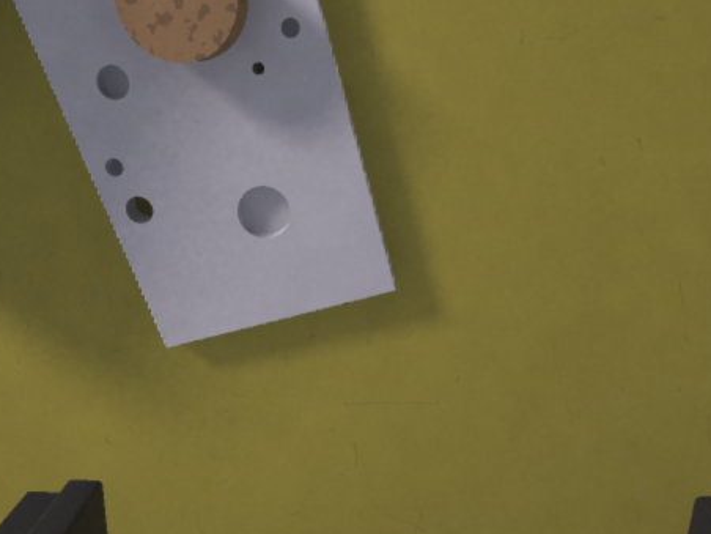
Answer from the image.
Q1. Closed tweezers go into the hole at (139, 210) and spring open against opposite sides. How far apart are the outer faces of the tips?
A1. 0.4 inches

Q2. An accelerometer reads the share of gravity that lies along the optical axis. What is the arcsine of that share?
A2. 70 deg

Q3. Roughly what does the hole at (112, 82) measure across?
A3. 0.5 inches

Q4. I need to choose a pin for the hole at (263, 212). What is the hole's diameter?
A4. 0.8 inches

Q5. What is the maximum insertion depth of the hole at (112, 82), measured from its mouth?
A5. 0.3 inches

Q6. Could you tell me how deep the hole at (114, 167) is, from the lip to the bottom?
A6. 0.2 inches

